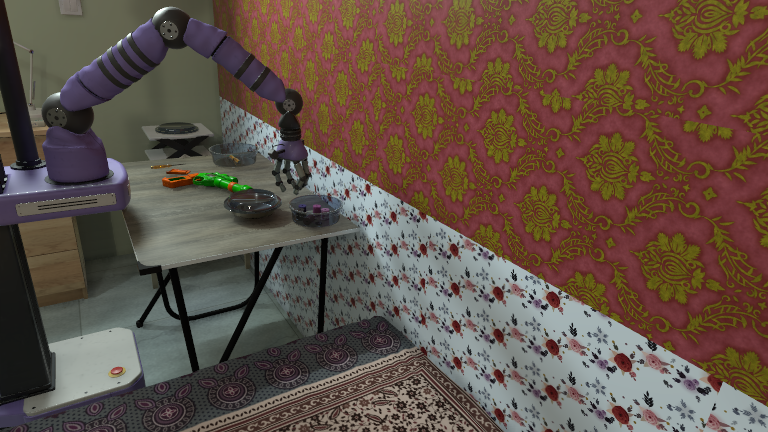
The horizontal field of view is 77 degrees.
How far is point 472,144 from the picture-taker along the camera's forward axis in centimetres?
100.2

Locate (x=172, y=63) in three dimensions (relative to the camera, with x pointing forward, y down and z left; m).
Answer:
(2.508, -0.797, 1.106)

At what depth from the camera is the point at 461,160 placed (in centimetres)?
103.9

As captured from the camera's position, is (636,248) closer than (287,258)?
Yes

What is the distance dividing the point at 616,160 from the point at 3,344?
155.8cm

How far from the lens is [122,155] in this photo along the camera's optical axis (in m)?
2.533

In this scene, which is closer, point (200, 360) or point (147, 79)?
point (200, 360)

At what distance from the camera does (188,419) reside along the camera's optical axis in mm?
1028

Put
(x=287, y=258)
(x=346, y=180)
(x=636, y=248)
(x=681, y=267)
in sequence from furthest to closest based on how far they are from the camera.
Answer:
(x=287, y=258), (x=346, y=180), (x=636, y=248), (x=681, y=267)

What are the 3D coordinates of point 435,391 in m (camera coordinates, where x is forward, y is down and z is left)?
(1.149, 0.421, -0.123)

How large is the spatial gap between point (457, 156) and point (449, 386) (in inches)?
21.94

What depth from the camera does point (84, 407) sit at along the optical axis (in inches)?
41.26

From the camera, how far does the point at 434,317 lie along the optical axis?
1.220 metres

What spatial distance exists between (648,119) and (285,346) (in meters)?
0.997

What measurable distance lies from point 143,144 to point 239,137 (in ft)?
1.805

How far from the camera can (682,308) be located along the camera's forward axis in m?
0.685

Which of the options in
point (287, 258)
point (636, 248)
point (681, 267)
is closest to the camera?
point (681, 267)

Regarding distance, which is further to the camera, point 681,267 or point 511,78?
point 511,78

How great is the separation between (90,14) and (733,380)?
2.716m

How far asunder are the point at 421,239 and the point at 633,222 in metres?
0.566

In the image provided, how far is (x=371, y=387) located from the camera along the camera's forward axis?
45.16 inches

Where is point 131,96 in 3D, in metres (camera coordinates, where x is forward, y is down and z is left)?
(2.461, -0.613, 1.295)

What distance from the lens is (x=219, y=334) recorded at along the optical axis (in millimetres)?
2089
